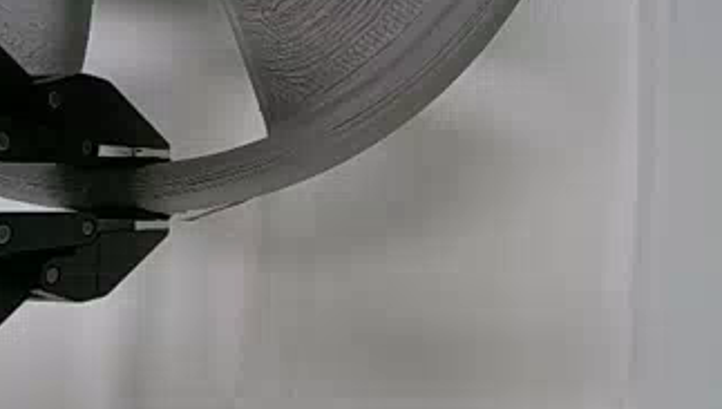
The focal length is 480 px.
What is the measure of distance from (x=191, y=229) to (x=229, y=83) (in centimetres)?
9.0

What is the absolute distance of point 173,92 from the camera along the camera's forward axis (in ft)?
0.927

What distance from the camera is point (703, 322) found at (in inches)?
15.05

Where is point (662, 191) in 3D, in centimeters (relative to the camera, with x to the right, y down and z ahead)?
(23.7, -1.1, 37.6)

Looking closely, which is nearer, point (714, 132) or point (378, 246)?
point (378, 246)

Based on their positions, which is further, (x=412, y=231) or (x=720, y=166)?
(x=720, y=166)

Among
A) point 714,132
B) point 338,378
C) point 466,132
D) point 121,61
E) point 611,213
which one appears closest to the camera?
point 121,61

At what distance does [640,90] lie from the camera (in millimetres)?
373

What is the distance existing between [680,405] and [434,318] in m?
0.220

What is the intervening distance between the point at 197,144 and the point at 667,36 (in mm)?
371

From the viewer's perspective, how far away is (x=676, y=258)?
0.377 meters

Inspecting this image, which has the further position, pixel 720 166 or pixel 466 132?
pixel 720 166

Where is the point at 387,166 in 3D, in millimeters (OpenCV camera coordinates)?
(18, -25, 320)

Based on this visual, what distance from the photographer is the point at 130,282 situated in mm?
280

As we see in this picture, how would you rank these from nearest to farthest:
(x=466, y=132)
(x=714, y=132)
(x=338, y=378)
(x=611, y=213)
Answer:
(x=338, y=378) → (x=466, y=132) → (x=611, y=213) → (x=714, y=132)

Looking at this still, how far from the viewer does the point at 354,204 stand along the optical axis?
314 millimetres

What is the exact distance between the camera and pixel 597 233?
35.9 centimetres

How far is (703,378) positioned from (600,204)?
0.547 ft

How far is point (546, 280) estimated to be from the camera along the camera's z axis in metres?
0.348

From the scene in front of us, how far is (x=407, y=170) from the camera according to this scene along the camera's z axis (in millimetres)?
324

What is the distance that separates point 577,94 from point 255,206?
250 mm

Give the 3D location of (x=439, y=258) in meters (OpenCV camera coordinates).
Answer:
(0.053, 0.036, 0.328)

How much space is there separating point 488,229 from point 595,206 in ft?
0.298
